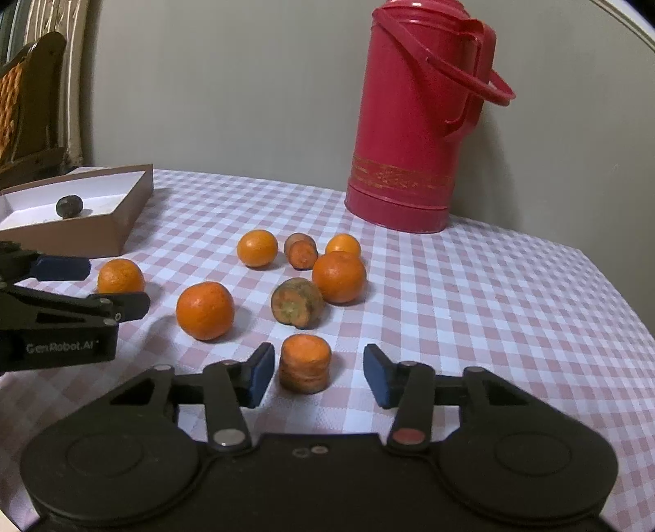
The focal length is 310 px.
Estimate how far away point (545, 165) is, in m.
0.404
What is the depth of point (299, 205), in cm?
41.4
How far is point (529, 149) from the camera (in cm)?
40.1
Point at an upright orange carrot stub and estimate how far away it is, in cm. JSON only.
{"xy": [305, 362], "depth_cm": 15.7}
